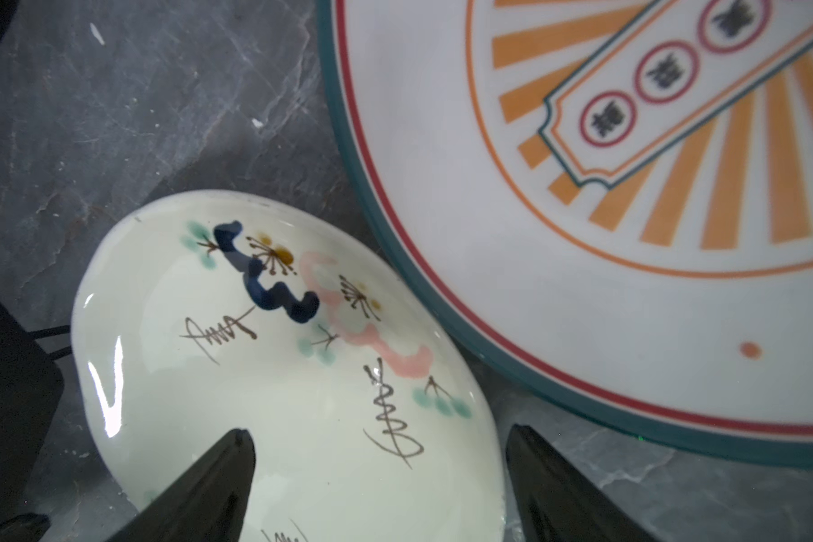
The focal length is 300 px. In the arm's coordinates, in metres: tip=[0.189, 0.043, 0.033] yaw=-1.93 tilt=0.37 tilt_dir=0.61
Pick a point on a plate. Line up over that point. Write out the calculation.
Plate: at (583, 156)
Where the gripper would land: (405, 383)
Offset right in the picture ≈ 0.050 m
Offset up in the picture ≈ 0.081 m
Picture right, in the arm's axes = (cos(yaw), sin(yaw)) = (cos(-1.93), sin(-1.93)) = (-0.352, -0.936)
Picture up, in the arm's axes = (-sin(yaw), cos(yaw)) = (0.936, -0.352)
Move = offset right · picture right + offset up · picture up = 0.050 · (-0.352, -0.936) + 0.081 · (0.936, -0.352) = (0.058, -0.075) m
Goal = tip + move = (0.189, 0.043) + (0.058, -0.075) = (0.247, -0.032) m
Distance to move = √(0.058² + (-0.075)²) = 0.095 m
Lined up before moving (within 0.02 m)? 0.095 ≥ 0.02, so no
